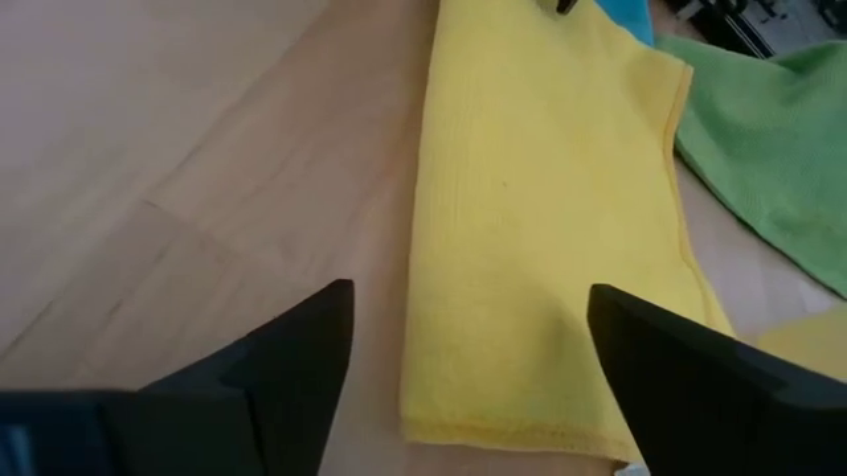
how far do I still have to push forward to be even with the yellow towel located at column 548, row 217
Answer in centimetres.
2.9
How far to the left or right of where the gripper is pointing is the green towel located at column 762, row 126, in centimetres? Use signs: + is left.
-17.4
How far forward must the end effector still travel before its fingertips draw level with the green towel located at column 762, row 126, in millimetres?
143
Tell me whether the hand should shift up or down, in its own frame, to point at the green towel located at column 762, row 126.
up
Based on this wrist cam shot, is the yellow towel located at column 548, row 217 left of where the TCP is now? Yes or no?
no
